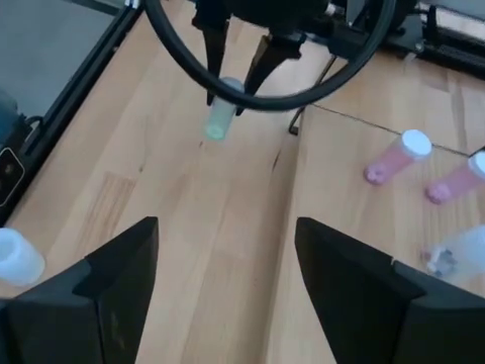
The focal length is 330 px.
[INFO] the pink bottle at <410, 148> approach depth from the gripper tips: 17.6cm
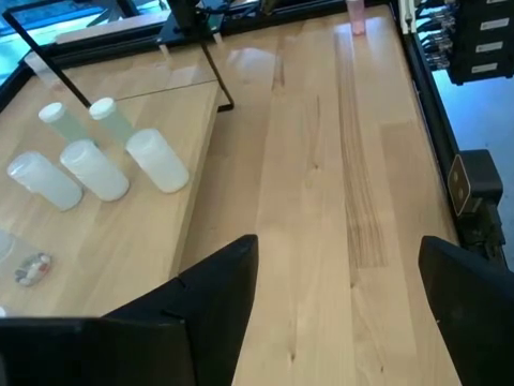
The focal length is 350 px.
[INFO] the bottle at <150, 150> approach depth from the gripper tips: 21.5cm
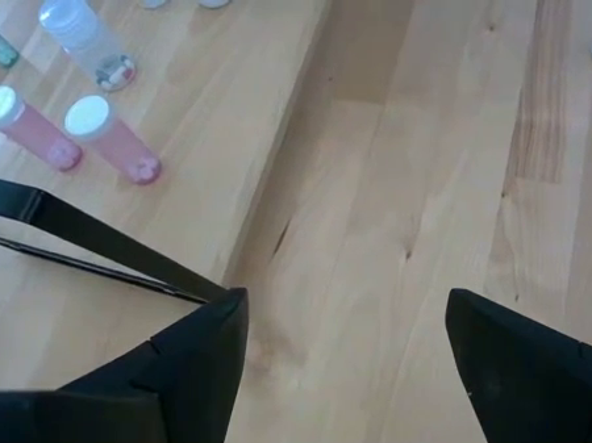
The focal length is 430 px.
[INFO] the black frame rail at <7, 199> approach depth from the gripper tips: 2.8cm
